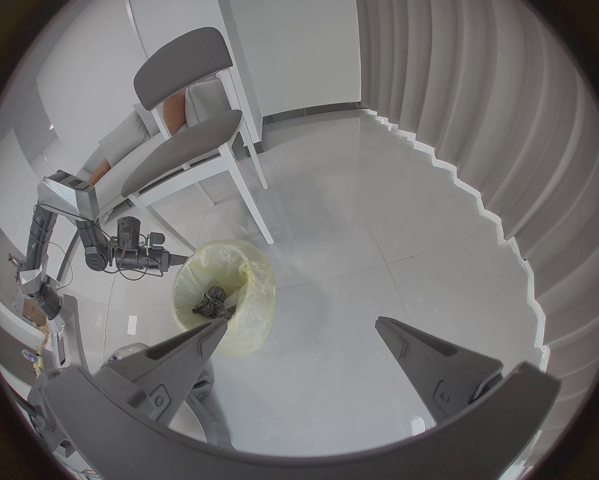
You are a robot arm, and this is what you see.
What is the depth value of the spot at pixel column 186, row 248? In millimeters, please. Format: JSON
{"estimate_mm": 576}
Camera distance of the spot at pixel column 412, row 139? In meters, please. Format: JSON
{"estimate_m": 0.983}
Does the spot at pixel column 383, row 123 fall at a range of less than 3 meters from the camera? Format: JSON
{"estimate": true}
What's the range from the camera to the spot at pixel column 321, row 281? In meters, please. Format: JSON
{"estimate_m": 0.536}
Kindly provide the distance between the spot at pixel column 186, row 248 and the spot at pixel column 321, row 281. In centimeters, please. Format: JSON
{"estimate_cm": 54.3}
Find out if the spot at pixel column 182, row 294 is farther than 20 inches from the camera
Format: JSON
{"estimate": false}
